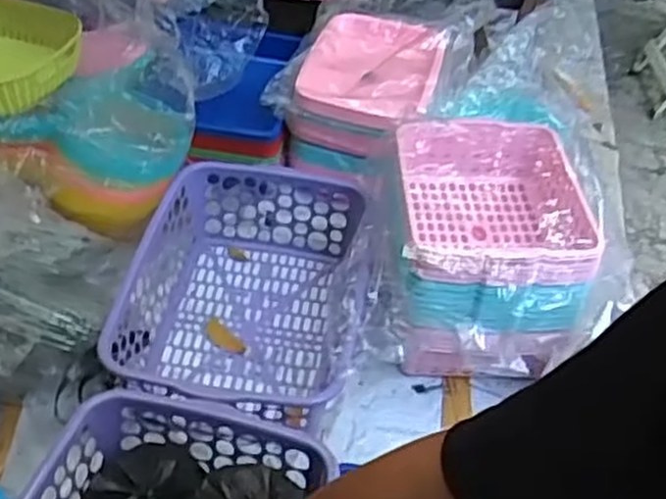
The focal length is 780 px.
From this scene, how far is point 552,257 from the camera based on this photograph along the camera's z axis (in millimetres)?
949

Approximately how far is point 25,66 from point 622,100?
1.767 m

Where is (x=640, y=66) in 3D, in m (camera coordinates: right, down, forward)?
(0.934, -0.560, 2.522)

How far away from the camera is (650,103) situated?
93.50 inches

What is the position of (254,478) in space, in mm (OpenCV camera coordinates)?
(-86, 249, 837)

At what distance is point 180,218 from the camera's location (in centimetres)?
121.0

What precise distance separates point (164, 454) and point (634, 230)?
4.898 ft

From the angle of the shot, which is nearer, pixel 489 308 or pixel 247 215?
pixel 489 308

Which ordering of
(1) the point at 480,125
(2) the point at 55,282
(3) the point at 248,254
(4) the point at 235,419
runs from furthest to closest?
1. (3) the point at 248,254
2. (1) the point at 480,125
3. (2) the point at 55,282
4. (4) the point at 235,419

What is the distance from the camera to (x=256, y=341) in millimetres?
1148

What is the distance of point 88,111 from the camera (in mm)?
1154

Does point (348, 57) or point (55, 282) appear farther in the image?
point (348, 57)

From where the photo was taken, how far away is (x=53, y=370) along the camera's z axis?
3.181ft

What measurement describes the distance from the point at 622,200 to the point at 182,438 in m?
1.538

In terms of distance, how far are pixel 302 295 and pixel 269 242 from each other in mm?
114

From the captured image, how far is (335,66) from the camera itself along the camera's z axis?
1.315 meters

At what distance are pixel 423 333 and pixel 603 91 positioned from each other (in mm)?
1594

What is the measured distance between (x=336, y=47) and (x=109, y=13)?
0.387 metres

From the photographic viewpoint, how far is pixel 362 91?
1270 millimetres

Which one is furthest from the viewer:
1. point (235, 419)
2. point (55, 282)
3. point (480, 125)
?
point (480, 125)

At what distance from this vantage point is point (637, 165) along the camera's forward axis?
2209mm

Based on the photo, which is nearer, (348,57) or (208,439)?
(208,439)

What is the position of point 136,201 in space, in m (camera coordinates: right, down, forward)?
(-0.306, -0.075, 1.201)
